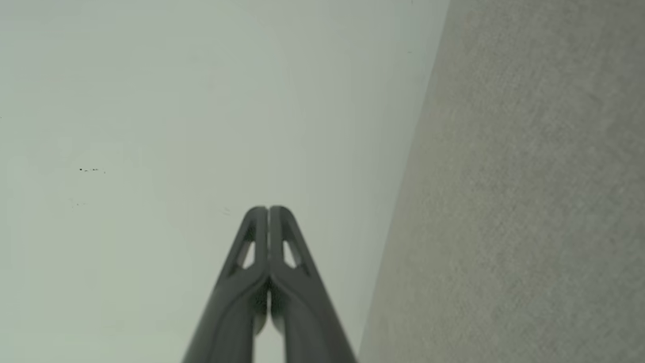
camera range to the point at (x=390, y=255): 45.5 centimeters
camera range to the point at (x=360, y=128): 65.0 centimeters
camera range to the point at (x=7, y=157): 54.9 centimeters
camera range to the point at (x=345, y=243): 73.7 centimeters
